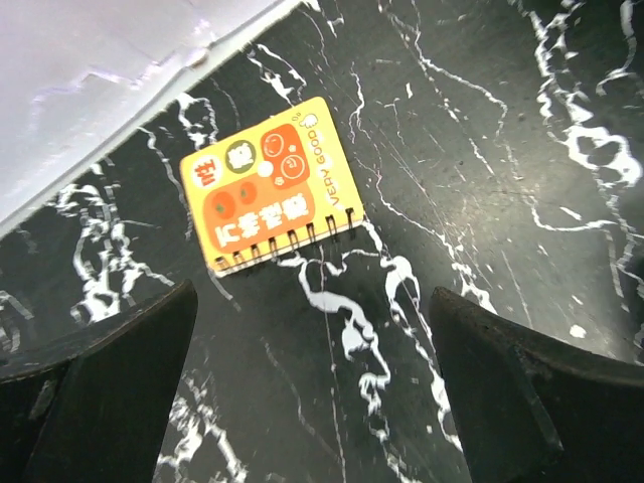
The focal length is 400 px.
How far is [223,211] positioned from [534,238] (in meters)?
0.18

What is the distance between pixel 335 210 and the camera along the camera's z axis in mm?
232

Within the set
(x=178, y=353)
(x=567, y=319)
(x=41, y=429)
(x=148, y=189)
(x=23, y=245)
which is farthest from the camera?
(x=23, y=245)

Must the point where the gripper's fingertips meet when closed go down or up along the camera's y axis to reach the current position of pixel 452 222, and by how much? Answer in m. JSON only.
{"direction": "up", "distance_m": 0.031}

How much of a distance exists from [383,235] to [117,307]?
0.636 ft

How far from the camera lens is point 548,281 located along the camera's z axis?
0.22 metres

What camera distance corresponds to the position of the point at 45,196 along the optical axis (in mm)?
295

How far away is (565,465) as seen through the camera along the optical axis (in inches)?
2.75

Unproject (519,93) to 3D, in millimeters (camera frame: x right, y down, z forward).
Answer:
(115, -85, 220)

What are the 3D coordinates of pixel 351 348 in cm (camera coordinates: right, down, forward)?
(2.3, 6.4, 24.1)

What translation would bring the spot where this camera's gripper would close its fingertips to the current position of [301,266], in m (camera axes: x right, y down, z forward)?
(-0.007, -0.005, 0.100)

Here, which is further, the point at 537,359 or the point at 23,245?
the point at 23,245

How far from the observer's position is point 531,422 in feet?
0.26

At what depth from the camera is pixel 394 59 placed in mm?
236

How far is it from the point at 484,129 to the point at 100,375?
0.22m

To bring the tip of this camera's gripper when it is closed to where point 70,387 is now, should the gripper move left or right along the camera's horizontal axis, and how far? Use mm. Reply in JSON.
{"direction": "left", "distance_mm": 45}

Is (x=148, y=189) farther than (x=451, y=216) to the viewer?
Yes

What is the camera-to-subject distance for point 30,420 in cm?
6.5

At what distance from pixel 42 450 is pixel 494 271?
216 mm

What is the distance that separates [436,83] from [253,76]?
0.12 meters

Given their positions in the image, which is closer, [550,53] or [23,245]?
[550,53]

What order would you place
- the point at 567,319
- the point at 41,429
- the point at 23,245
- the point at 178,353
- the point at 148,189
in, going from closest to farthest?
the point at 41,429 → the point at 178,353 → the point at 567,319 → the point at 148,189 → the point at 23,245

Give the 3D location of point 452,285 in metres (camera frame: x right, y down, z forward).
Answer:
(0.080, 0.024, 0.228)

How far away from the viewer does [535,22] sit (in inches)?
8.58

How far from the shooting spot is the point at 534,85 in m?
0.22

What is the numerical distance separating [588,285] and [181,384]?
25.7cm

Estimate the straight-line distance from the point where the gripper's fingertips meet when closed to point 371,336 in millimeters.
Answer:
103
